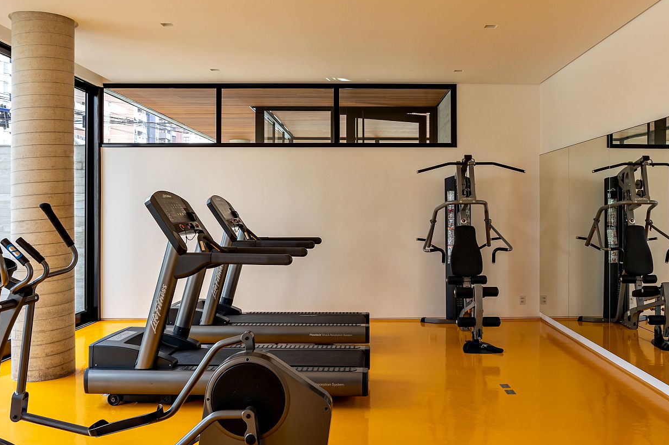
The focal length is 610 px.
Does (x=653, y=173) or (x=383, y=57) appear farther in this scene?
(x=383, y=57)

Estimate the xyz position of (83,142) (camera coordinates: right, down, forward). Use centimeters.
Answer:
(-295, -96, 748)

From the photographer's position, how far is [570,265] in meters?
6.21

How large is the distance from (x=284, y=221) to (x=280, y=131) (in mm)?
1099

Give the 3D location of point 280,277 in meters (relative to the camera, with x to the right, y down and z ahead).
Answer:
(-0.63, 0.66, 7.46)

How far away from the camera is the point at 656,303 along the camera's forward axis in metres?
4.31

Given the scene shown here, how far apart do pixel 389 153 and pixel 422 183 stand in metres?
0.55

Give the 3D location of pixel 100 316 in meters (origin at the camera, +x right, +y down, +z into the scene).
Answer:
(-2.82, 1.13, 7.64)

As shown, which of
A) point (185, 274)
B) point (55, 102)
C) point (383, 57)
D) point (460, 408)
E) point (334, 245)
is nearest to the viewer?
point (185, 274)

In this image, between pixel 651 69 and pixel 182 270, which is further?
pixel 651 69

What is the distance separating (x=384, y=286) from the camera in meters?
7.44

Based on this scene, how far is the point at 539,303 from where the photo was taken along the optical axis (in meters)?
7.43

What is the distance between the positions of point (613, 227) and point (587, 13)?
1.77 metres

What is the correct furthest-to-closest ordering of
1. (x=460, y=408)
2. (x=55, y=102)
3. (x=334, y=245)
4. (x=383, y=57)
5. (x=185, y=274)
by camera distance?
(x=334, y=245), (x=383, y=57), (x=55, y=102), (x=460, y=408), (x=185, y=274)

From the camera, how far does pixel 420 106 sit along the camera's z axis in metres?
7.57

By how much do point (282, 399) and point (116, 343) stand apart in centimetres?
219

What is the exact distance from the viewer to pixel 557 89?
22.2 ft

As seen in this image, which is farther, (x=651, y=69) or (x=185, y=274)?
(x=651, y=69)

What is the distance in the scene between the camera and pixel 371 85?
7472 millimetres

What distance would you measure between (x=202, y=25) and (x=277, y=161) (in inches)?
96.4

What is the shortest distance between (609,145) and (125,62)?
16.2 feet

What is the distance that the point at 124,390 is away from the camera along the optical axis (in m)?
4.30

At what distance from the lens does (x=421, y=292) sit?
7.41 m
